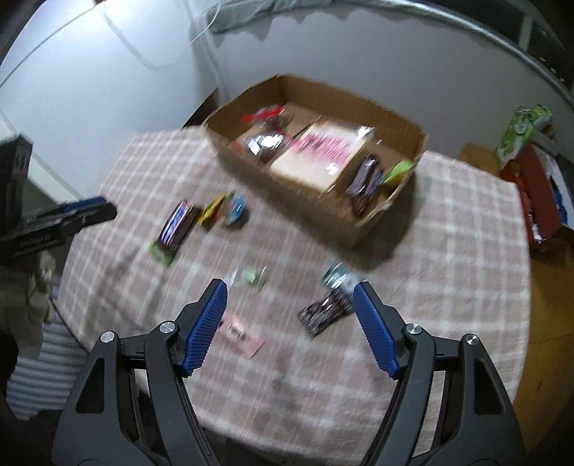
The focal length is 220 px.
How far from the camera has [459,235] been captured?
211mm

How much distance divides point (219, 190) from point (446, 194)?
0.308 metres

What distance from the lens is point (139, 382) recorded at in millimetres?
177

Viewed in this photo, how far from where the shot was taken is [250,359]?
0.188 m

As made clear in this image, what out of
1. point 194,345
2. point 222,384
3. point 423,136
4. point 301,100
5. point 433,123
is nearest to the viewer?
point 194,345

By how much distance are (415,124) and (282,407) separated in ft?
1.128

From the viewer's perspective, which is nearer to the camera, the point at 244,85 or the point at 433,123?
the point at 433,123

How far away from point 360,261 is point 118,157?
54.4 cm

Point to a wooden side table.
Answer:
(473, 152)

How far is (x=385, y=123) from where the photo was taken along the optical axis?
0.250 m

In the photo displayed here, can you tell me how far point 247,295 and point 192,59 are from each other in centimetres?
75.7

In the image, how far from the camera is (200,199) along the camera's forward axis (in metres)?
0.289

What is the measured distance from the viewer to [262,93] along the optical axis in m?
0.312

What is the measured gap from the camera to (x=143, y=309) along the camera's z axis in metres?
0.224

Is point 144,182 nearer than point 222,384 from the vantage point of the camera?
No

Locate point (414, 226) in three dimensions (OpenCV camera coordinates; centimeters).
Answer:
(14.6, 0.0, 22.7)

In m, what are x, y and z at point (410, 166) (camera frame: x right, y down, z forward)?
(0.119, -0.058, 0.186)

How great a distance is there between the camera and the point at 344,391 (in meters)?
0.161
